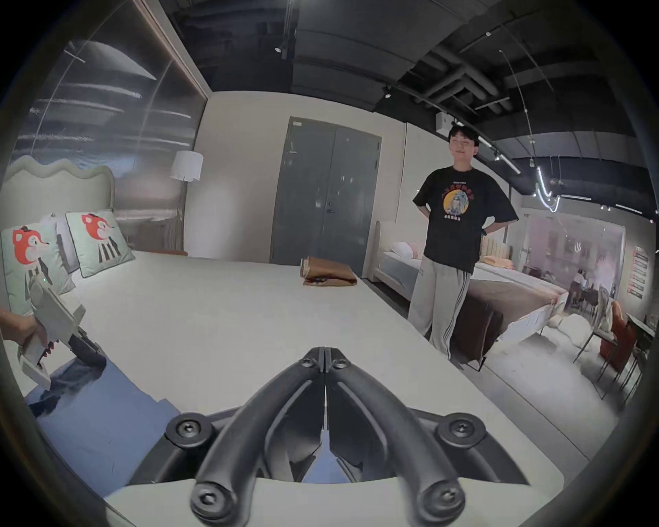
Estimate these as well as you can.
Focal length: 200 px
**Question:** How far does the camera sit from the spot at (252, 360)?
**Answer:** 37cm.

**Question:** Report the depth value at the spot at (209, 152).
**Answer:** 216cm.

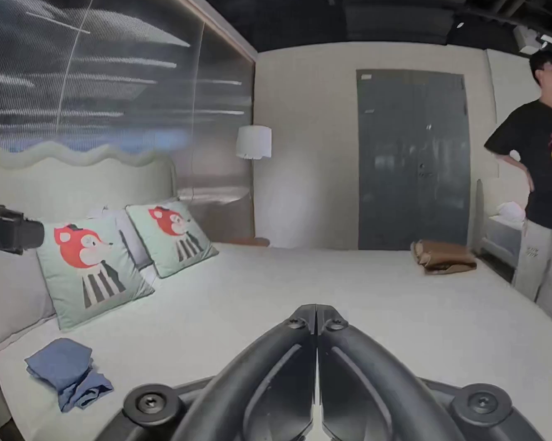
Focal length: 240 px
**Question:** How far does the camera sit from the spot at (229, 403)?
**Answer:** 5cm.

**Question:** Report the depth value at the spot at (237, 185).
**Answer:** 274cm.

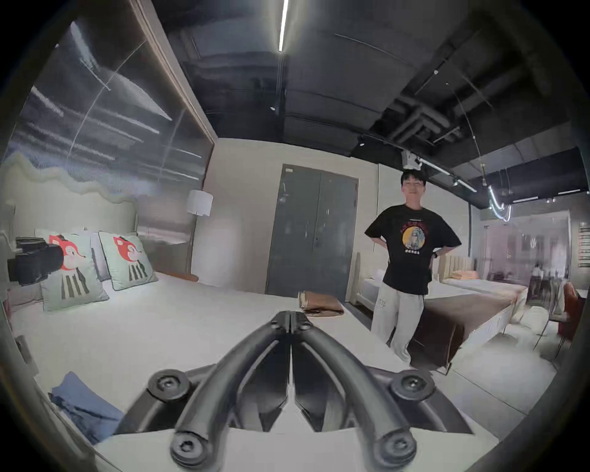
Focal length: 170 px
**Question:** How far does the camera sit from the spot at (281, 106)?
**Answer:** 202cm.

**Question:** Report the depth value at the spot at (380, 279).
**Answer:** 249cm.

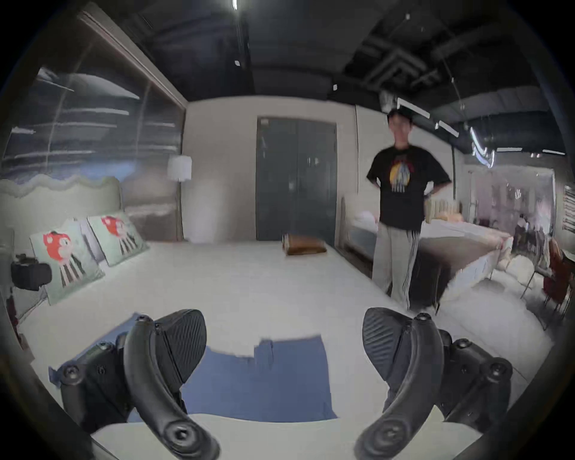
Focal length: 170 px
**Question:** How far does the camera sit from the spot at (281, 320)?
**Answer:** 48cm.

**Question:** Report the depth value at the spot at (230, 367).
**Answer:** 29cm.

